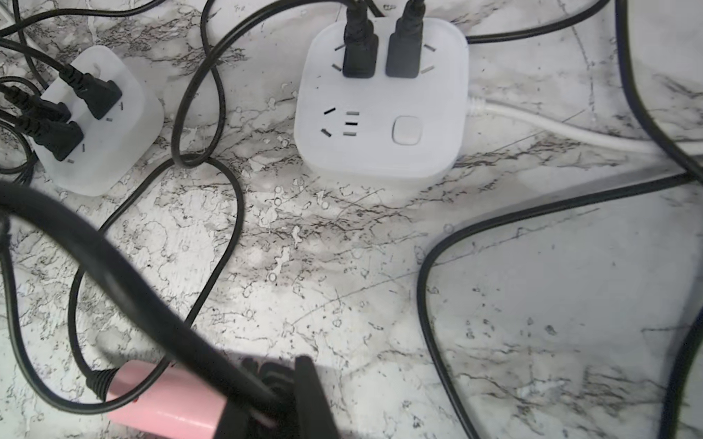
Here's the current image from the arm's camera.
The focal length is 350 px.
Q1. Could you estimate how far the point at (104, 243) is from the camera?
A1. around 5.5 cm

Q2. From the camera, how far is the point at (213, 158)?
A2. around 24.4 cm

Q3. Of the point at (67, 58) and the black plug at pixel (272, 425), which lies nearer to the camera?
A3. the black plug at pixel (272, 425)

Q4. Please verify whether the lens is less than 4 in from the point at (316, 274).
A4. no

